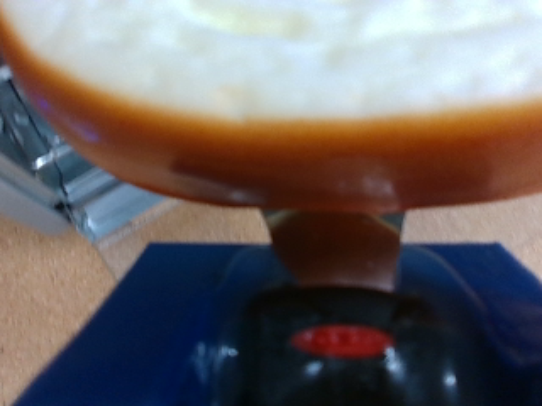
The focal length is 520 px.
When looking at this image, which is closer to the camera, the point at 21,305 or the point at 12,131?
the point at 12,131

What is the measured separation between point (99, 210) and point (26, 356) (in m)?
0.137

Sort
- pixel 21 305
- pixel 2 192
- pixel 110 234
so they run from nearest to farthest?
1. pixel 2 192
2. pixel 110 234
3. pixel 21 305

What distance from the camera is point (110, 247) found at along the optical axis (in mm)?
401

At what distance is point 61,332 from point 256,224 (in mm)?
164

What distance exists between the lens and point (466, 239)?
0.390 meters

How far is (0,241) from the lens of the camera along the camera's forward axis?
1.334ft

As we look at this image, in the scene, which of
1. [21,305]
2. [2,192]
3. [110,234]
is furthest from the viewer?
[21,305]

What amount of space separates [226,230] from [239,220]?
0.043ft

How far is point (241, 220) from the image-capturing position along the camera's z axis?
40.1 centimetres

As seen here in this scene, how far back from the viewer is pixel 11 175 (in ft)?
0.882

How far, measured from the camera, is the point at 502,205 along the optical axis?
1.303ft

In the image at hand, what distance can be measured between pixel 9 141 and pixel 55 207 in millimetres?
54

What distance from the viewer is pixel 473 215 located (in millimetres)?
396

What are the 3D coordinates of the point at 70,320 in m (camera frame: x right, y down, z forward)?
(-0.156, 0.088, 0.388)

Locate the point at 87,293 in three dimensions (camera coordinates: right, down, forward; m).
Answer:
(-0.145, 0.069, 0.392)

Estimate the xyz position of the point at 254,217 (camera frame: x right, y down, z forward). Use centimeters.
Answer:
(-1.9, 1.2, 40.3)

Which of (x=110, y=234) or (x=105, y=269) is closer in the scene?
(x=110, y=234)

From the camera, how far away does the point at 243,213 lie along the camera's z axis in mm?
403

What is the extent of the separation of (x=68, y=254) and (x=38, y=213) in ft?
0.348

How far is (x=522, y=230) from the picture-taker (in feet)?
1.284

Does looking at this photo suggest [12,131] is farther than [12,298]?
No

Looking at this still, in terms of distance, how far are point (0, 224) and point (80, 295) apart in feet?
0.291
